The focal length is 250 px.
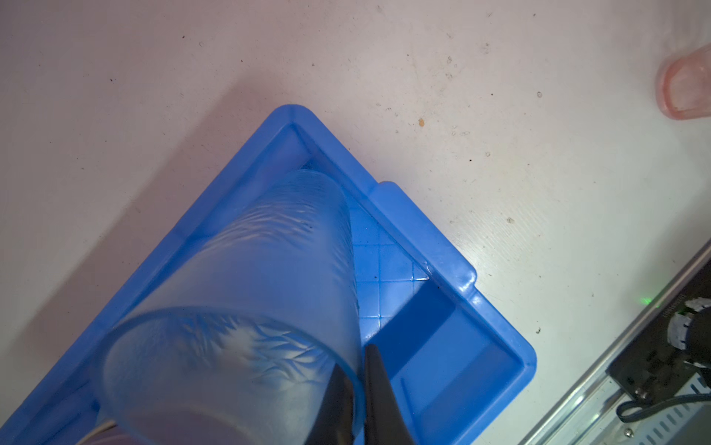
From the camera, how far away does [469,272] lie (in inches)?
6.58

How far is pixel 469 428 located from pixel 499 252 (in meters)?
0.16

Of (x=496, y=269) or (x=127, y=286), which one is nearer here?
(x=127, y=286)

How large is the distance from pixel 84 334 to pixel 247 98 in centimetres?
20.8

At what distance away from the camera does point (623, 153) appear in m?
0.26

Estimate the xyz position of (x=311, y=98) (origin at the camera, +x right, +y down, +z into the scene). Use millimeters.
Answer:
(-45, -111, 245)

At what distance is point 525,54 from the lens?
0.823ft

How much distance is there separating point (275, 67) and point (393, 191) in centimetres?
17.7

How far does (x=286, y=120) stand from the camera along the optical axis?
15.4 cm

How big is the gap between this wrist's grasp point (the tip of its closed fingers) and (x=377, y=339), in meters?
0.18

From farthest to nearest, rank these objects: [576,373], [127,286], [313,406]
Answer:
1. [576,373]
2. [127,286]
3. [313,406]

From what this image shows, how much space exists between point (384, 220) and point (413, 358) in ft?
0.56

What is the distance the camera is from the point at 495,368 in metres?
0.19

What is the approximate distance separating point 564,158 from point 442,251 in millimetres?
204

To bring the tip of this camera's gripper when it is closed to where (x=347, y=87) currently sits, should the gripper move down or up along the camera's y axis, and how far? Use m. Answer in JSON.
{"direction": "up", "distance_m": 0.172}

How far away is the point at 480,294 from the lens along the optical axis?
169 millimetres

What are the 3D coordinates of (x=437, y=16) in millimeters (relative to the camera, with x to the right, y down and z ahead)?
(78, -186, 244)

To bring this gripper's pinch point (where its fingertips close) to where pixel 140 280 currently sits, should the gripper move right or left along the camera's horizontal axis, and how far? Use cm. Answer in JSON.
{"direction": "left", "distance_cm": 13.6}

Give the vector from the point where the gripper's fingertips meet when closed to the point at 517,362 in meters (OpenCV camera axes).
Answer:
(0.116, 0.047, 0.086)

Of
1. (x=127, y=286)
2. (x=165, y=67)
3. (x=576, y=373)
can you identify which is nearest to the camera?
(x=127, y=286)

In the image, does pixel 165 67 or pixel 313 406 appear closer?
pixel 313 406

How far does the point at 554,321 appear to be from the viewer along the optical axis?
27.7cm

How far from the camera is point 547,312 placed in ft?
0.91

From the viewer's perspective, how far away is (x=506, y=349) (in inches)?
7.26

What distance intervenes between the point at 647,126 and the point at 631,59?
0.07 m

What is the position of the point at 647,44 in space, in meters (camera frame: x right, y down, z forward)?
(0.300, -0.168, 0.256)

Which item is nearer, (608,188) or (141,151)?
(141,151)
